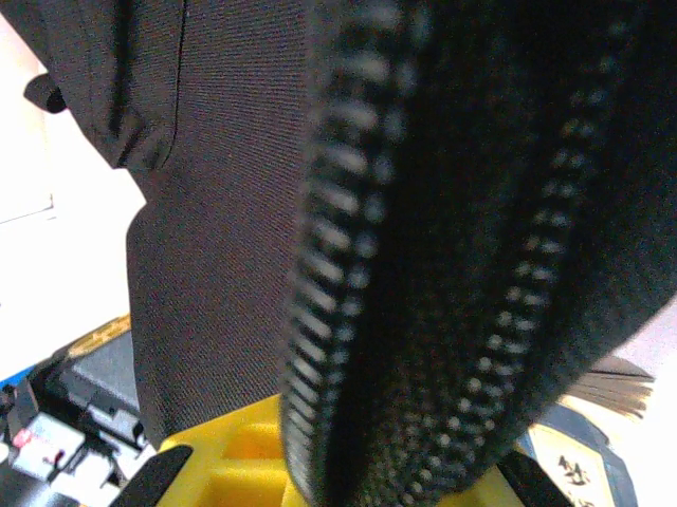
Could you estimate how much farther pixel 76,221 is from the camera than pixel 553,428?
Approx. 47.9 cm
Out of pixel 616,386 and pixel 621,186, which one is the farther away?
Pixel 616,386
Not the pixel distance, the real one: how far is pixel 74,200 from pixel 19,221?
Approx. 19.8 cm
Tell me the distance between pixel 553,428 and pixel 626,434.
Approx. 2.4 cm
